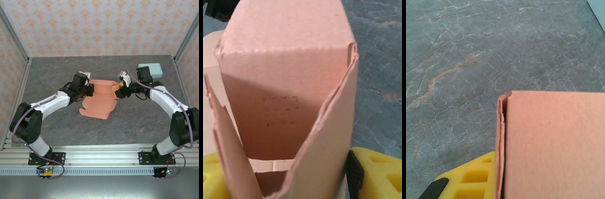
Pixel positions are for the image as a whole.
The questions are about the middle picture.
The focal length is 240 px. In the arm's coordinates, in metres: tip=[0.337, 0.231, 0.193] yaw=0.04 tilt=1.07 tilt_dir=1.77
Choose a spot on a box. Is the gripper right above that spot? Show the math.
Box: at (281, 35)
Spot straight below the gripper: (296, 158)
Offset right in the image ≈ 0.008 m (measured in the arm's xy plane; from this camera angle, the point appears left of the landing spot)
Offset up in the image ≈ 0.024 m
Image right, in the arm's axes = (cos(yaw), sin(yaw)) = (cos(0.04), sin(0.04)) = (0.999, 0.040)
Image up, in the arm's axes = (-sin(yaw), cos(yaw)) = (-0.040, 0.999)
Move = offset right × image right + offset up × image up = 0.008 × (0.999, 0.040) + 0.024 × (-0.040, 0.999) = (0.007, 0.024) m
Target = tip + move = (0.337, 0.231) + (0.007, 0.024) = (0.344, 0.255) m
Length of the move = √(0.007² + 0.024²) = 0.025 m
Lined up (within 0.02 m)? 0.025 ≥ 0.02, so no
